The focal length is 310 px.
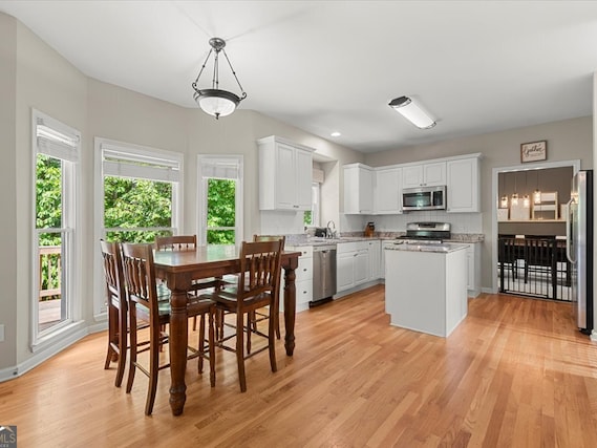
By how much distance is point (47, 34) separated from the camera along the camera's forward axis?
8.10 feet

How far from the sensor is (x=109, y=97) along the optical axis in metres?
3.33

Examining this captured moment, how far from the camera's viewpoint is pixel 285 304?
9.07ft

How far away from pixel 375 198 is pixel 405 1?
438 cm

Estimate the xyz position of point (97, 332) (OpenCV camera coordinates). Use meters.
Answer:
(-2.16, 1.16, 3.27)

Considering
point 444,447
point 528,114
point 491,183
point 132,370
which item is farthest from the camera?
point 491,183

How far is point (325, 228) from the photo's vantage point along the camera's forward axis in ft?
18.9

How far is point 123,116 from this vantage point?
3.43 m

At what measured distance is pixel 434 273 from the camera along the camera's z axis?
3.35 m

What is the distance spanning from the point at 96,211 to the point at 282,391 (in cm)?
265

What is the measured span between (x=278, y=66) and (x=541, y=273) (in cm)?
631

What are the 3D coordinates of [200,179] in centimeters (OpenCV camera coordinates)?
(-128, -58, 407)

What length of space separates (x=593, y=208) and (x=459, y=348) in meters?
2.02

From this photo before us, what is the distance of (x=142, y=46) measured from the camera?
265cm

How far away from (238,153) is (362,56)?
1.99 meters

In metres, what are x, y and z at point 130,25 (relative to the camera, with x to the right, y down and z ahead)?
(-1.30, -1.53, 2.38)

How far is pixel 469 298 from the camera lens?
500 cm

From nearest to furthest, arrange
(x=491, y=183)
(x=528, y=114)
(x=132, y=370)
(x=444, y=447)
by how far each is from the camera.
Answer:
1. (x=444, y=447)
2. (x=132, y=370)
3. (x=528, y=114)
4. (x=491, y=183)

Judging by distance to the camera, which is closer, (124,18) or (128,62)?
(124,18)

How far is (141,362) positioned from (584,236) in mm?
4486

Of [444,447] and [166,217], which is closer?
[444,447]

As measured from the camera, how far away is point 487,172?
537 cm

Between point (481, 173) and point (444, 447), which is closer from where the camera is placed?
point (444, 447)
